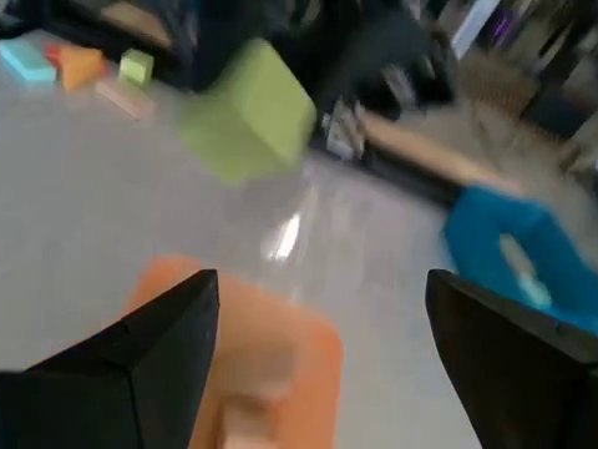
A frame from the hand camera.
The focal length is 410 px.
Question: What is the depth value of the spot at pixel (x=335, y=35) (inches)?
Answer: about 6.8 inches

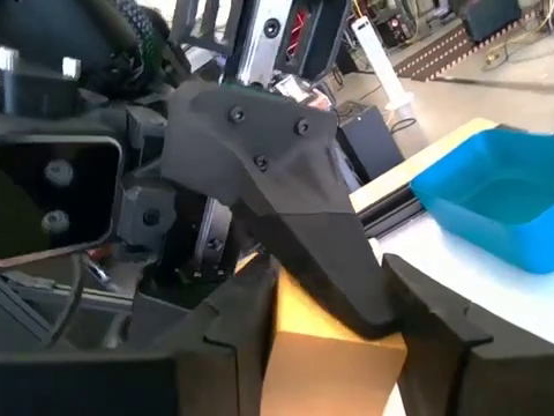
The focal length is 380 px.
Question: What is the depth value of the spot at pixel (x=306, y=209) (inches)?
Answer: about 4.0 inches

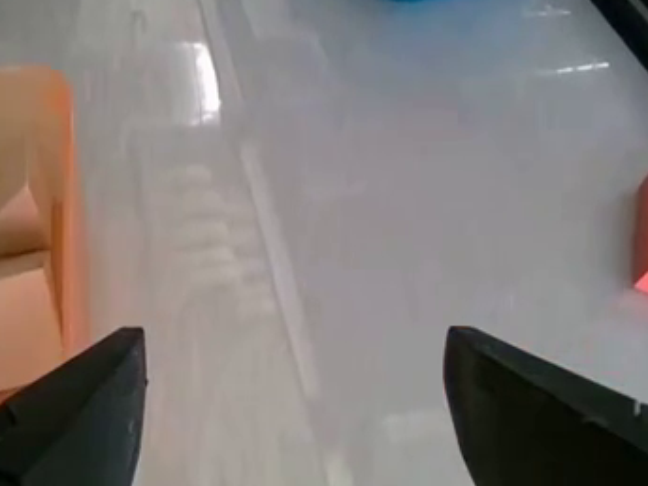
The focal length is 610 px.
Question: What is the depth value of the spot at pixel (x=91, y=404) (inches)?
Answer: about 2.8 inches

